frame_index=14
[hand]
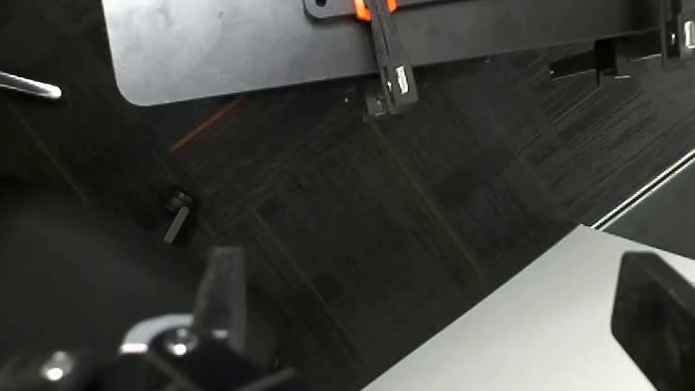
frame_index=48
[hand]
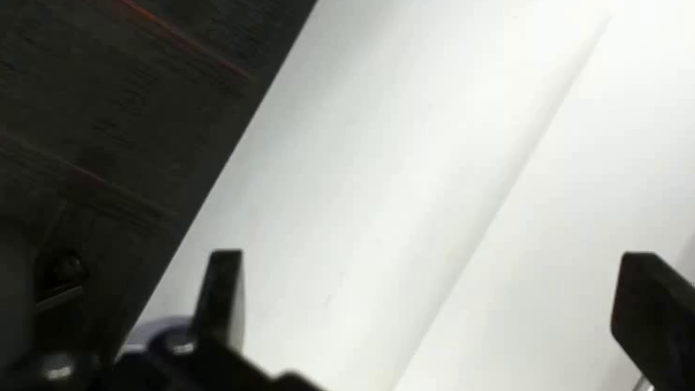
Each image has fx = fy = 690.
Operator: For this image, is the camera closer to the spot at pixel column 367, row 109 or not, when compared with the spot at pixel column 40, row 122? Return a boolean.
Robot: True
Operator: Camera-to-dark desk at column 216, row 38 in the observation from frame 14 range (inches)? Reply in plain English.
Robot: The range from the camera to the dark desk at column 216, row 38 in the observation from frame 14 is 19.3 inches.
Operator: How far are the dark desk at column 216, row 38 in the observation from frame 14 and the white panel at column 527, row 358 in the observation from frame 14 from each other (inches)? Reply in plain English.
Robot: The dark desk at column 216, row 38 in the observation from frame 14 and the white panel at column 527, row 358 in the observation from frame 14 are 31.0 inches apart.
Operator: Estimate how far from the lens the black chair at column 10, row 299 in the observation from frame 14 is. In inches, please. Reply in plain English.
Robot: From the lens, the black chair at column 10, row 299 in the observation from frame 14 is about 36.7 inches away.
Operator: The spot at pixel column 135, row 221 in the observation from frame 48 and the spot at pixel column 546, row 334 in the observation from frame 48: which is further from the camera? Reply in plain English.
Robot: Between the spot at pixel column 546, row 334 in the observation from frame 48 and the spot at pixel column 135, row 221 in the observation from frame 48, the one that lies farther from the camera is the spot at pixel column 135, row 221 in the observation from frame 48.
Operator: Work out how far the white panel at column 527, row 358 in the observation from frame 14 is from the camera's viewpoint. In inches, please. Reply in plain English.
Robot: The white panel at column 527, row 358 in the observation from frame 14 appears at a camera distance of 42.7 inches.
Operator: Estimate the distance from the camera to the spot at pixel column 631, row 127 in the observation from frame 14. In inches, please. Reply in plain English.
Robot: The depth at the spot at pixel column 631, row 127 in the observation from frame 14 is 57.3 inches.
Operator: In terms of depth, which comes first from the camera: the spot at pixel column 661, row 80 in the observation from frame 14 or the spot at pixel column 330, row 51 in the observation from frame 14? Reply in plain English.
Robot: When the spot at pixel column 661, row 80 in the observation from frame 14 and the spot at pixel column 330, row 51 in the observation from frame 14 are compared by distance to the camera, the closer is the spot at pixel column 330, row 51 in the observation from frame 14.
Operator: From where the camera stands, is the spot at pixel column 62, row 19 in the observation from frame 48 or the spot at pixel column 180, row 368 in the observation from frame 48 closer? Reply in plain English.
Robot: Between the spot at pixel column 62, row 19 in the observation from frame 48 and the spot at pixel column 180, row 368 in the observation from frame 48, the lens is nearest to the spot at pixel column 180, row 368 in the observation from frame 48.
